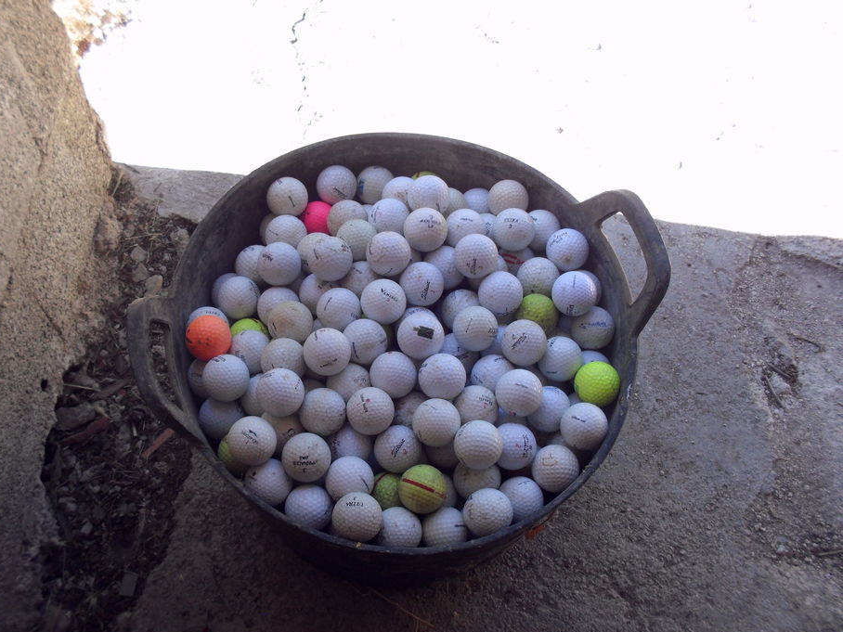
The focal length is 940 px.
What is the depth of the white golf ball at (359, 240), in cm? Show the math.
Opposite edges: (341, 225), (366, 259)
Physical size ≈ 4.2 cm
Size in the image = sqrt((366 - 341)^2 + (259 - 225)^2) = 42 px
Depth = focal length * physical size / size in the image = 940 * 4.2 / 42 = 94.0 cm
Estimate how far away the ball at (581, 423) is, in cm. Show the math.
Opposite edges: (583, 402), (583, 451)
Physical size ≈ 4.5 cm
Size in the image = 451 - 402 = 49 px
Depth = focal length * physical size / size in the image = 940 * 4.5 / 49 = 86.3 cm
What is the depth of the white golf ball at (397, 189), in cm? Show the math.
Opposite edges: (381, 194), (407, 201)
Physical size ≈ 2.9 cm
Size in the image = sqrt((407 - 381)^2 + (201 - 194)^2) = 27 px
Depth = focal length * physical size / size in the image = 940 * 2.9 / 27 = 101.0 cm
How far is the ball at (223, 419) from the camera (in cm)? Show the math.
Opposite edges: (234, 402), (206, 434)
Physical size ≈ 4.1 cm
Size in the image = sqrt((234 - 206)^2 + (434 - 402)^2) = 43 px
Depth = focal length * physical size / size in the image = 940 * 4.1 / 43 = 89.6 cm
